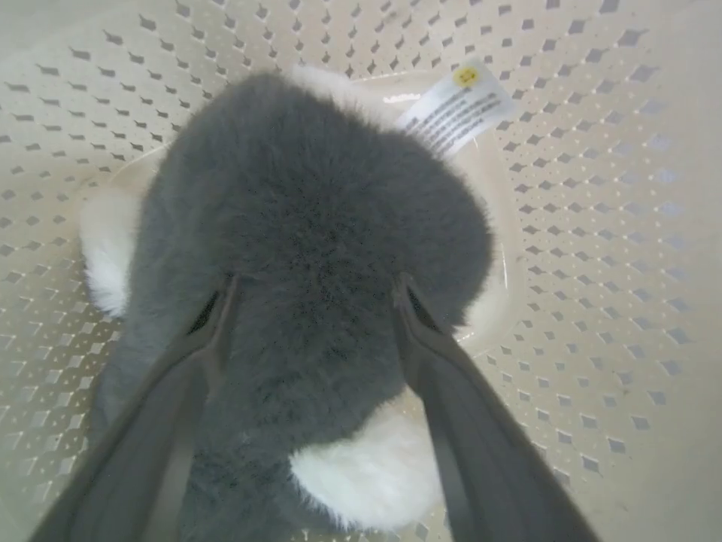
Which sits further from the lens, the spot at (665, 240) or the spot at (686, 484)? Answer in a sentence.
When the spot at (686, 484) and the spot at (665, 240) are compared by camera distance, the farther is the spot at (665, 240).
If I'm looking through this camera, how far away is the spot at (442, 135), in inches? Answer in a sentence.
Along the camera's viewing axis, the spot at (442, 135) is 8.9 inches out.
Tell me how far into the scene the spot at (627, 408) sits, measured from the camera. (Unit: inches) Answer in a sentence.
The distance between the camera and the spot at (627, 408) comes out to 6.6 inches.
